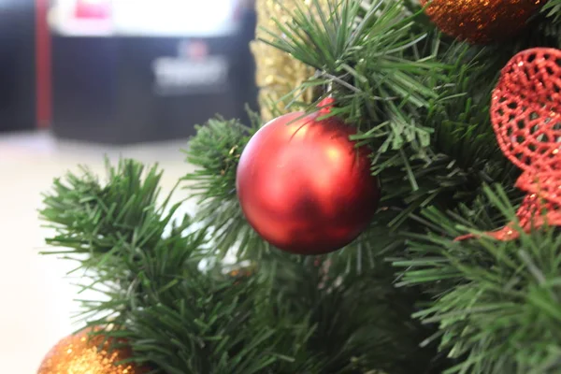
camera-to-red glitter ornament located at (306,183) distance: 42.3 centimetres
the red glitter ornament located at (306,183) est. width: 6.5 centimetres
